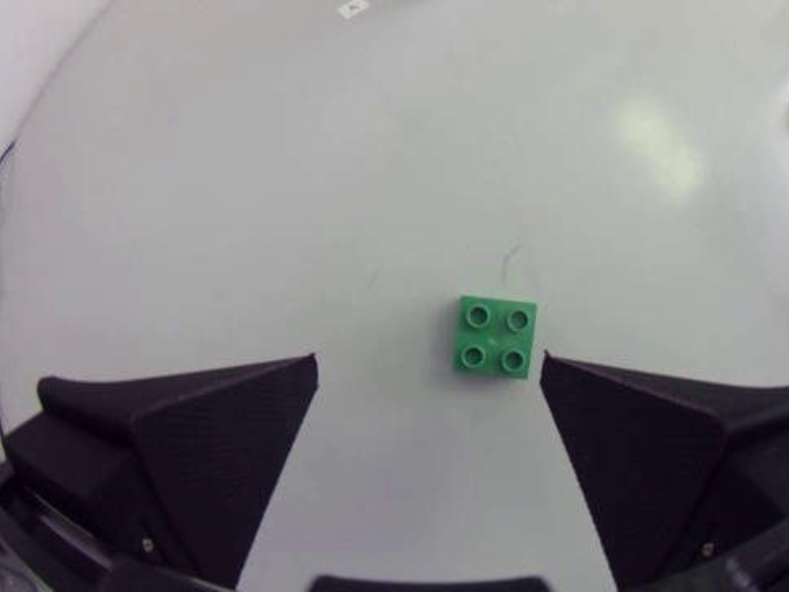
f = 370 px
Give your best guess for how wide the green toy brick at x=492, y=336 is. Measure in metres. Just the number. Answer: 0.031
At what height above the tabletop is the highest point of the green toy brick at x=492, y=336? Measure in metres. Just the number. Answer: 0.023
